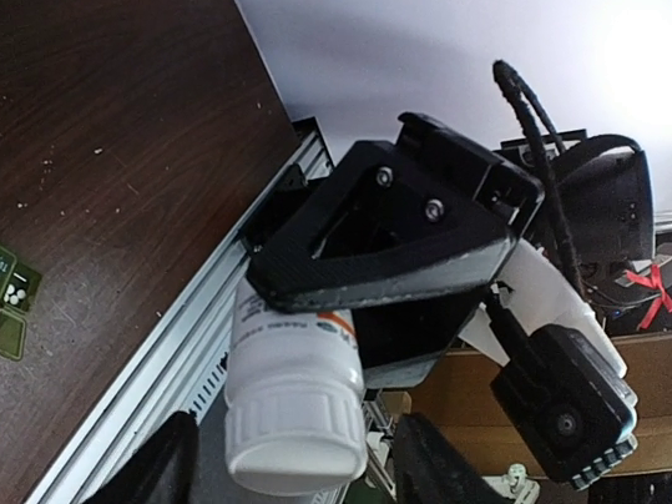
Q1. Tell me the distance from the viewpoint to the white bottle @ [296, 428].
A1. About 7.0 cm.

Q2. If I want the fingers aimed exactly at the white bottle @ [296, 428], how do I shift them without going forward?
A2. Shift 0.1 cm left and 2.3 cm up.

